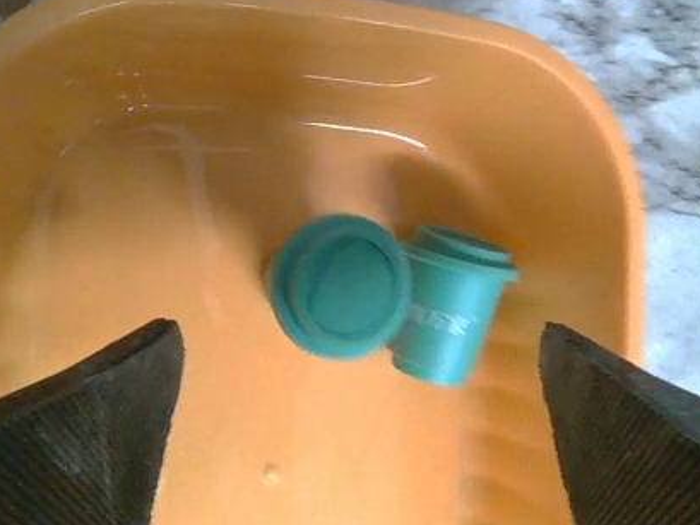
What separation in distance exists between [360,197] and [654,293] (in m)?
0.130

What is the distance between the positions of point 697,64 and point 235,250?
19.8 centimetres

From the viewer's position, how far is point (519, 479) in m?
0.205

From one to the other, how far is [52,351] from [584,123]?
15.0cm

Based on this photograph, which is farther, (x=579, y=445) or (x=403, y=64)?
(x=403, y=64)

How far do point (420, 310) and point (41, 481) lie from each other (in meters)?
0.122

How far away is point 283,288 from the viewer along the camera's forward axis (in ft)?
0.538

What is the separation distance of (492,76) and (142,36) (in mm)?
82

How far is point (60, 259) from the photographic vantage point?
0.178 m

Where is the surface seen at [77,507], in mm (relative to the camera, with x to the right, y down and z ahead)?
(-41, 36, 101)

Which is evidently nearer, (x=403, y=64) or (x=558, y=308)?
(x=403, y=64)

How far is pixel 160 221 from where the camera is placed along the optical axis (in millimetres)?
187

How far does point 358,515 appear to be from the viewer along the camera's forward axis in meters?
0.213

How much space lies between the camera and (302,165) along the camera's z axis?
19.9 cm

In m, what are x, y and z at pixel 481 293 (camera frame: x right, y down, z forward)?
(0.037, 0.009, 0.189)

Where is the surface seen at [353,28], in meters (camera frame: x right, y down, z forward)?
(0.001, -0.051, 0.144)

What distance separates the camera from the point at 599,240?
17.5 cm

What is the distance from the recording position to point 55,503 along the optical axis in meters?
0.094

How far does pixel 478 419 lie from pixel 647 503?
0.432ft

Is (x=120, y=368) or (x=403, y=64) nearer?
(x=120, y=368)

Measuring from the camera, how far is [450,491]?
0.729ft

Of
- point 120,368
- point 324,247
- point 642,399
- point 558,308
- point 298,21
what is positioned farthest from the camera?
point 558,308

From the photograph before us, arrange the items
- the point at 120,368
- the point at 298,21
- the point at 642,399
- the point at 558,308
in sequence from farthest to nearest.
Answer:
the point at 558,308 → the point at 298,21 → the point at 120,368 → the point at 642,399
